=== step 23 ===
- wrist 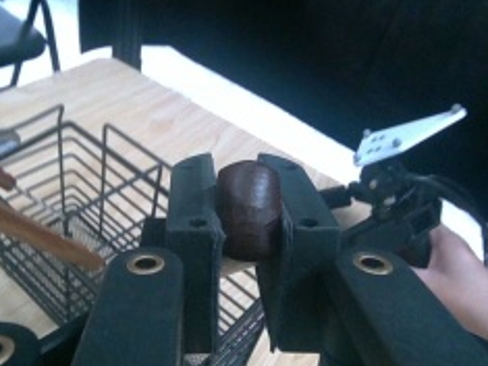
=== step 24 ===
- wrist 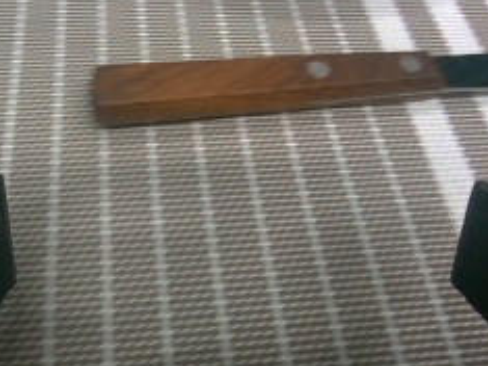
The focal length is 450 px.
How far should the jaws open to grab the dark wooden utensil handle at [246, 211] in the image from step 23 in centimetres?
1.2 centimetres
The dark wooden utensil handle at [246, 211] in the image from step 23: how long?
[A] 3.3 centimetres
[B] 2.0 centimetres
B
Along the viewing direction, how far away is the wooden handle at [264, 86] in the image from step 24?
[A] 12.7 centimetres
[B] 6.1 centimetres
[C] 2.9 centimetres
A
